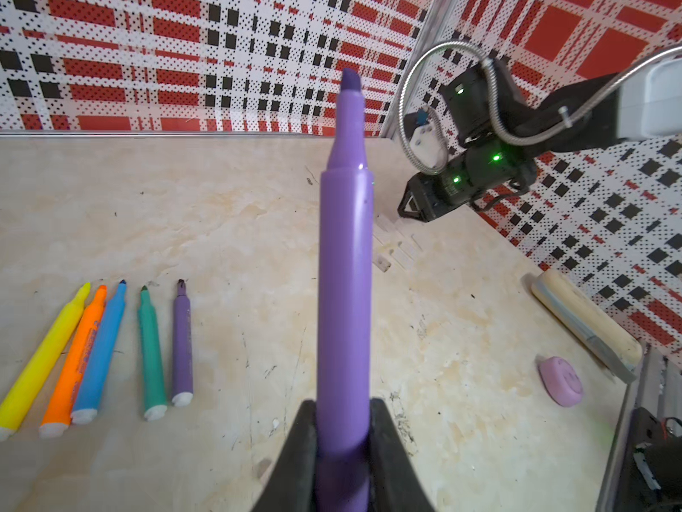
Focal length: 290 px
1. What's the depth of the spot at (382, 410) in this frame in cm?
7.4
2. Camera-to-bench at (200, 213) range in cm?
39.0
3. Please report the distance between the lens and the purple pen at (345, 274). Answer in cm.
6.5
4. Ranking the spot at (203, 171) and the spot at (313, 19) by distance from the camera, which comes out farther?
spot at (313, 19)
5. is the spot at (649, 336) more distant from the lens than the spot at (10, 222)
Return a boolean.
true
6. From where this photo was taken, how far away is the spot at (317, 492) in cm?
6.2
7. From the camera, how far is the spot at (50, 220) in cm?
30.8
